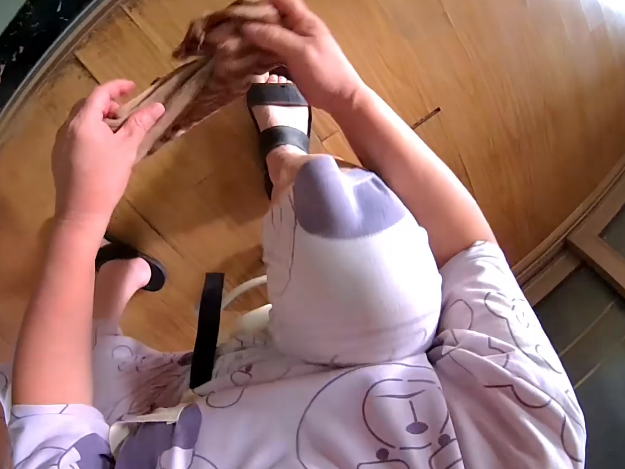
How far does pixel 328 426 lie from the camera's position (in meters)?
0.218

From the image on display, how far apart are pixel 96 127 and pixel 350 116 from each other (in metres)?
0.214

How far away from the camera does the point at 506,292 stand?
0.258 m

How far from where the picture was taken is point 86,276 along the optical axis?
231mm

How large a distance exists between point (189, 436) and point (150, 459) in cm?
4.5

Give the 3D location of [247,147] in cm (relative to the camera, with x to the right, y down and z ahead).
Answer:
(-12.3, -16.8, 63.6)

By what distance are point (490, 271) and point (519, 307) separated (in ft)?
0.150

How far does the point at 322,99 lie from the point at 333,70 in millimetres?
31

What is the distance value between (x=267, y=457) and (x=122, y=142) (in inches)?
10.46

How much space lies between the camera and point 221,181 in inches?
25.54

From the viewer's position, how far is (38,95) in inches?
18.67

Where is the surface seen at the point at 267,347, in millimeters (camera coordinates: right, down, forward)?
(-51, 135, 389)

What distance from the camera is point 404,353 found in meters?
0.232

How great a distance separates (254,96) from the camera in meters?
0.545

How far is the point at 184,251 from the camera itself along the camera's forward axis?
2.307 feet

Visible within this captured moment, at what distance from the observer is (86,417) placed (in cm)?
23.1

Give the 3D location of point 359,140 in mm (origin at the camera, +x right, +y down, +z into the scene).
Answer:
(44, -85, 303)

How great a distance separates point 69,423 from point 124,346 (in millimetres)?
263
